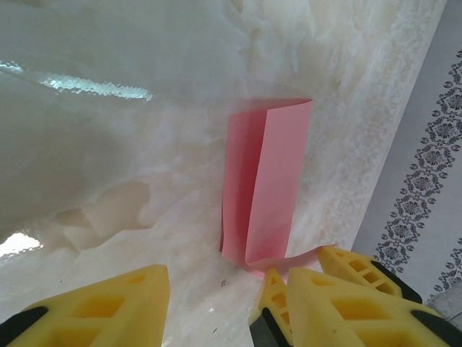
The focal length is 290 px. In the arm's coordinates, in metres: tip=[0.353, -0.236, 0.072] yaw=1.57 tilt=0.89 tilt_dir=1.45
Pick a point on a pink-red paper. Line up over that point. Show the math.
Pink-red paper: pixel (267, 139)
Where the gripper would land: (129, 211)
Gap right in the image ≈ 0.102 m
Gap up in the image ≈ 0.001 m
Image right, in the arm's axes = (cos(yaw), sin(yaw)) = (cos(1.57), sin(1.57)) = (0.001, 1.000)
Image up, in the arm's axes = (-sin(yaw), cos(yaw)) = (-1.000, 0.001)
Move = gap right * image right + gap up * image up = 0.102 * (0.001, 1.000) + 0.001 * (-1.000, 0.001) = (-0.001, 0.102) m
New position = tip + move = (0.353, -0.236) + (-0.001, 0.102) = (0.352, -0.134) m
Length of the move = sqrt((-0.001)^2 + 0.102^2) = 0.102 m
Lined up before the move (within 0.02 m)? 0.102 >= 0.02, so no
